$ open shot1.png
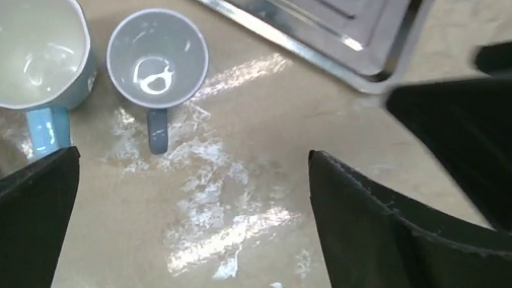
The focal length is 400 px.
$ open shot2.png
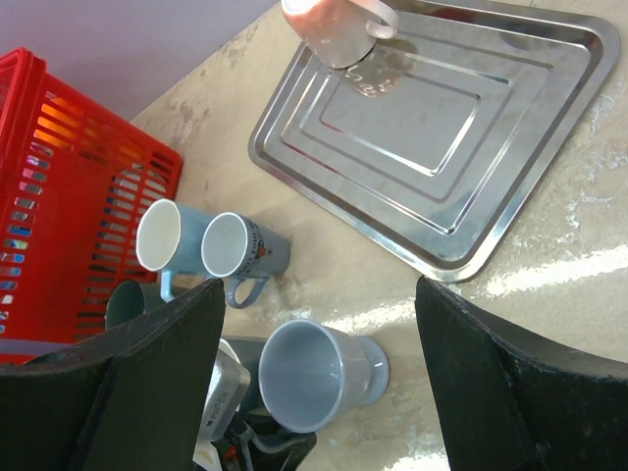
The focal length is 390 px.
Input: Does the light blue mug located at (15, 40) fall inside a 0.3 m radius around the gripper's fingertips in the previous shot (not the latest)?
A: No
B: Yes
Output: B
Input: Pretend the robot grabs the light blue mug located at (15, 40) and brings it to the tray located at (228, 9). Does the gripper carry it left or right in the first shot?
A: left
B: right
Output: B
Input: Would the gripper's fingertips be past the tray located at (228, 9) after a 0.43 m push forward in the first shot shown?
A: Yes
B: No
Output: A
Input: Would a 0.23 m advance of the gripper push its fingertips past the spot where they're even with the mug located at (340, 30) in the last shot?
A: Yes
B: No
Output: B
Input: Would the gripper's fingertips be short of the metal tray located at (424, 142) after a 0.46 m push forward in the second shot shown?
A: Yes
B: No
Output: B
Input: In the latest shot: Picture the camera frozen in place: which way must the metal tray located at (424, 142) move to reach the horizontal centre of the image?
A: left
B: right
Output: A
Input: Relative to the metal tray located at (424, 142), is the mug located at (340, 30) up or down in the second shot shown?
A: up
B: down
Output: A
